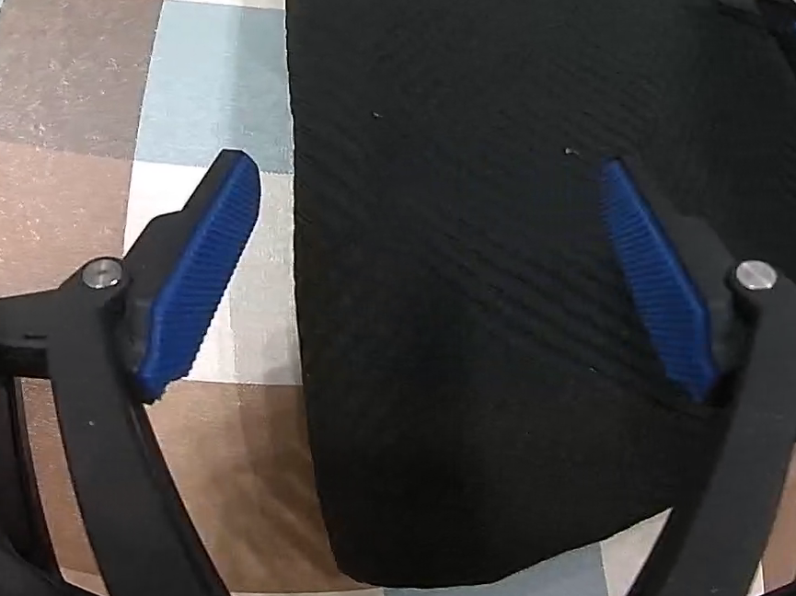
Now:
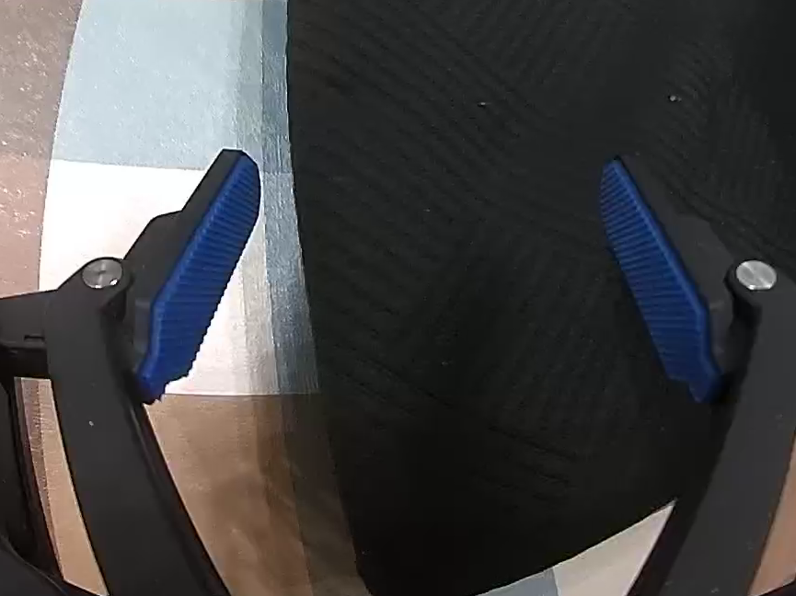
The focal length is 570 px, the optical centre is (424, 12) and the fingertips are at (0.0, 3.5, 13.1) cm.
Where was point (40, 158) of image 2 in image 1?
[122, 159]
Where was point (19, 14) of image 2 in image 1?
[96, 20]
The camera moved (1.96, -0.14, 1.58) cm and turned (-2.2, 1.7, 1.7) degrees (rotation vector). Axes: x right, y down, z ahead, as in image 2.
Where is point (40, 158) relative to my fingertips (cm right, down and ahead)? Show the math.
Match in image 1: (122, 159)
Lens distortion: too large to triangulate
Depth by eye: about 14.6 cm
Right of the camera: about -12.2 cm
Down from the camera: about 4.6 cm
Offset = (right, down, depth) - fingertips = (-12.2, 4.6, 14.6) - (0.0, 3.5, 13.1) = (-12.2, 1.1, 1.5) cm
Would the fingertips close on that exact spot? no
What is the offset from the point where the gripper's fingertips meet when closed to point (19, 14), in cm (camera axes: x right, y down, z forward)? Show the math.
Match in image 1: (96, 20)
Lens distortion: too large to triangulate
Depth by eye: about 17.4 cm
Right of the camera: about -15.2 cm
Down from the camera: about 0.1 cm
Offset = (right, down, depth) - fingertips = (-15.2, 0.1, 17.4) - (0.0, 3.5, 13.1) = (-15.2, -3.4, 4.3) cm
Would the fingertips close on that exact spot? no
